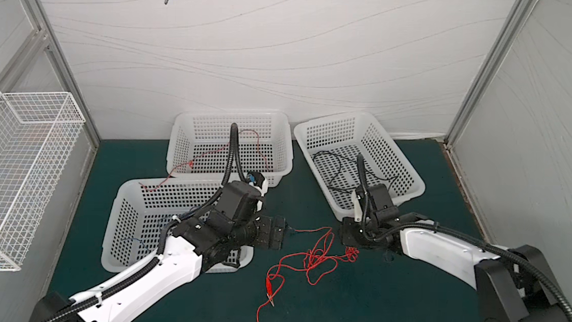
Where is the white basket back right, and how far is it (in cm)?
(330, 146), 121.3 cm
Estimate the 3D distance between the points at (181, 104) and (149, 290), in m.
0.804
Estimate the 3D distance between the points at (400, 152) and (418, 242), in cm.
49.1
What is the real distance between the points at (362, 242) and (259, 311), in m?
0.285
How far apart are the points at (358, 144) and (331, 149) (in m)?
0.094
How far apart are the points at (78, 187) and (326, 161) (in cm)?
78.4
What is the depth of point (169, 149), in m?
1.088
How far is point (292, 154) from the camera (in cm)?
107.1
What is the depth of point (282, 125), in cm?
116.0
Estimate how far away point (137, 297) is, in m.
0.479
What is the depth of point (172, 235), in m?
0.571
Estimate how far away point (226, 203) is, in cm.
63.7
